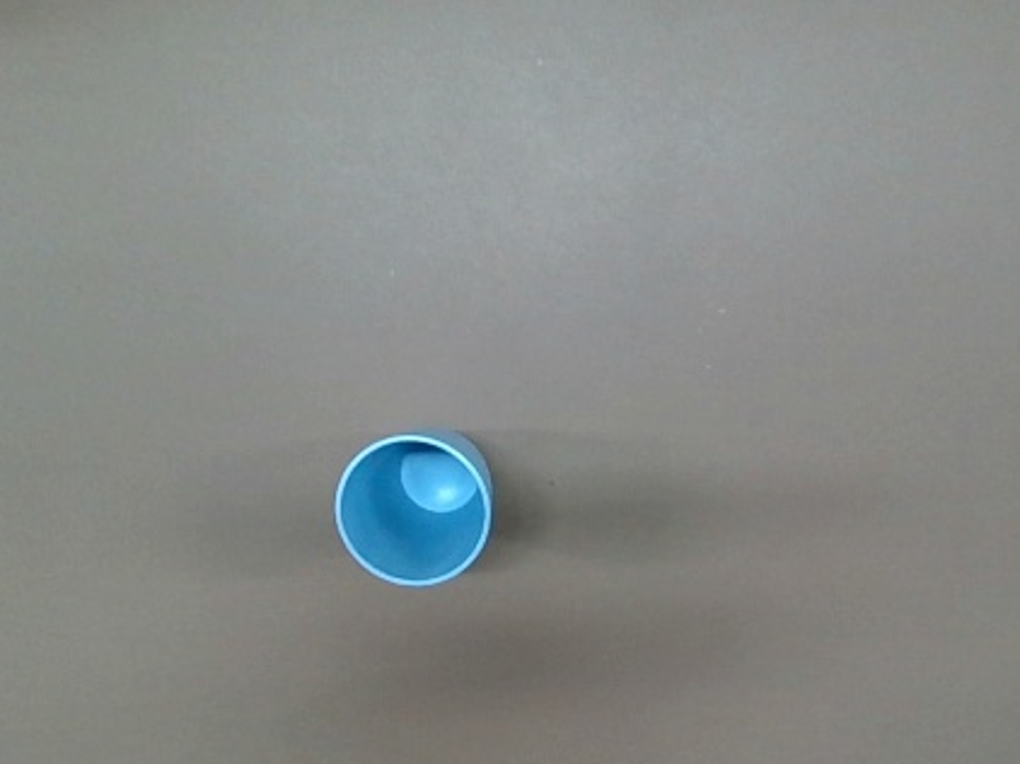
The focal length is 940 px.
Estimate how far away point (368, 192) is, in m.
0.534
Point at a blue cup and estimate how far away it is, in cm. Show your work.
Location: (414, 496)
Opposite edges: (337, 508), (491, 508)
Span in pixels = 491 - 337 = 154 px
Physical span ≈ 9.1 cm
Distance from the camera = focal length * physical span / span in pixels = 940 * 9.1 / 154 = 55.5 cm
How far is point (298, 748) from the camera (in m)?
0.622
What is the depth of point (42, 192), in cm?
52.8
